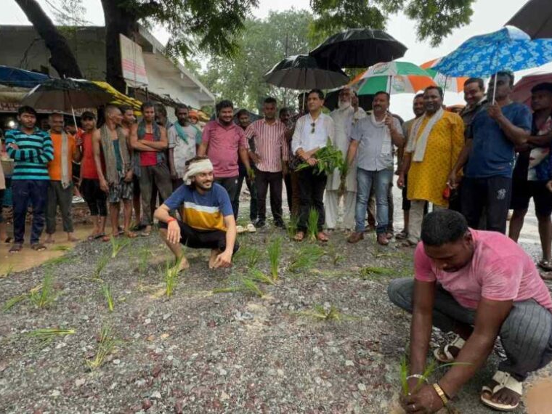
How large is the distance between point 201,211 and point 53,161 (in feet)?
7.47

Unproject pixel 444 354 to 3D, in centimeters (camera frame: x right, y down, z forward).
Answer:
(97, 86, 208)

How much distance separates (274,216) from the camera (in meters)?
5.08

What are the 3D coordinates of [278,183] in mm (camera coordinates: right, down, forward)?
(31, -323, 4850)

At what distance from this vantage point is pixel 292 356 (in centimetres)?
207

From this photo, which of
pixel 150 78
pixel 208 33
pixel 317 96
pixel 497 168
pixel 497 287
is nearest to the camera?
pixel 497 287

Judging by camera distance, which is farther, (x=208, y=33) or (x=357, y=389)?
(x=208, y=33)

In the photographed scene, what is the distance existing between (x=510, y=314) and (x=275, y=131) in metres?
3.56

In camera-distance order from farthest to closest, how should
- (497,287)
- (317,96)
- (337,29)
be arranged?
(337,29) → (317,96) → (497,287)

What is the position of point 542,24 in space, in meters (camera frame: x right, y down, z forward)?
(1.97, -1.35, 2.66)

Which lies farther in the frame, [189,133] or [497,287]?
[189,133]

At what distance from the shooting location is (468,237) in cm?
168

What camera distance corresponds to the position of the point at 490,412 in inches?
69.2

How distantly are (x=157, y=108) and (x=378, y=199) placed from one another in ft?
10.4

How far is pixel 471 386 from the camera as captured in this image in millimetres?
1934

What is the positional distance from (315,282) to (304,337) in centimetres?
83

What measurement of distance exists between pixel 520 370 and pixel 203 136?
12.8ft

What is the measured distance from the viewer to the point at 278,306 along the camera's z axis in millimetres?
2632

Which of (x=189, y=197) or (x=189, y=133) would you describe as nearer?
(x=189, y=197)

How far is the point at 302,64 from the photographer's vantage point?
191 inches

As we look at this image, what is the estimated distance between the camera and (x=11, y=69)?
6768 millimetres

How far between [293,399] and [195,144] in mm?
3783

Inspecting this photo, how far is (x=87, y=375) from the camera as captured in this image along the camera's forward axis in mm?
1892
